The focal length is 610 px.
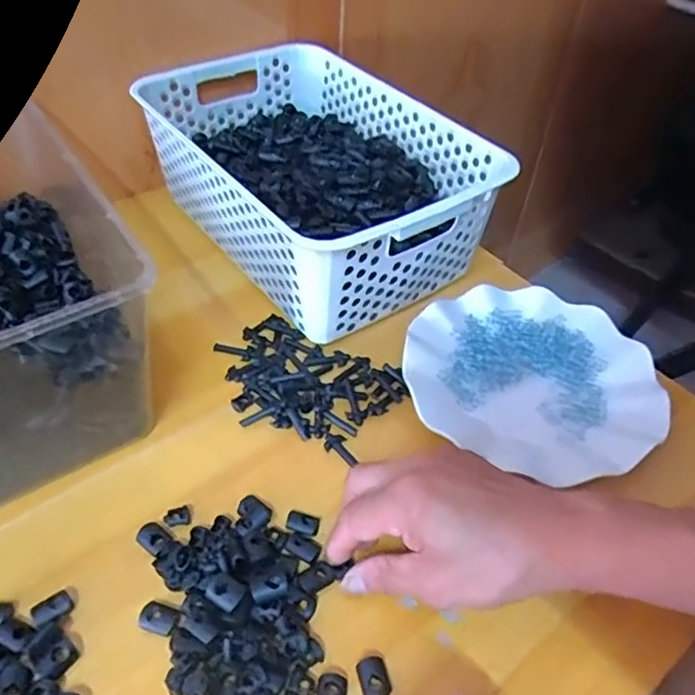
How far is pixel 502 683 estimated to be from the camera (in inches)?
13.02

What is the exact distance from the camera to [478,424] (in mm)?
435

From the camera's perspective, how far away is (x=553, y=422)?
0.44m

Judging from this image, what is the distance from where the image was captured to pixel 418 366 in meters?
0.46

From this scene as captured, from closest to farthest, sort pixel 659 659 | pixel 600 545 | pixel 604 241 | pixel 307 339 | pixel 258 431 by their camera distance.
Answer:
pixel 600 545
pixel 659 659
pixel 258 431
pixel 307 339
pixel 604 241

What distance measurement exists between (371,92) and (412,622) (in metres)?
0.47

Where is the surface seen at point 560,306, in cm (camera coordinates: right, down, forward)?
(17.6, -3.4, 50.8)

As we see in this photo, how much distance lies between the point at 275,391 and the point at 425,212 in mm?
167

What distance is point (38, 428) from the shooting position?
0.35m

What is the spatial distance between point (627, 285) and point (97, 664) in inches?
50.61

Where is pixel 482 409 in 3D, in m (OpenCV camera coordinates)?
(0.098, 0.045, 0.445)

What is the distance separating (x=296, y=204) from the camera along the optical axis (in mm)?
518

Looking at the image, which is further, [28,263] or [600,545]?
[28,263]

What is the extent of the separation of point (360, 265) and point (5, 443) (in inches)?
9.70

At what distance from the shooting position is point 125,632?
0.34 m

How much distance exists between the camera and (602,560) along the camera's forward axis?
0.30 metres

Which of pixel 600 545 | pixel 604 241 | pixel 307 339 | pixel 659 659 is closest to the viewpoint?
pixel 600 545

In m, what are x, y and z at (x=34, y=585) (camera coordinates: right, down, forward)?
(-0.180, 0.137, 0.353)

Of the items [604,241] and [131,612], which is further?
[604,241]

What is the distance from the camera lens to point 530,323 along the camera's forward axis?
1.630 feet

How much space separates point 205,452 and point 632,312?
118.2cm

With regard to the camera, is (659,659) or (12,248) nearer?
(659,659)

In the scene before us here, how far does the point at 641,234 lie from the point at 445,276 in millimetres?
923
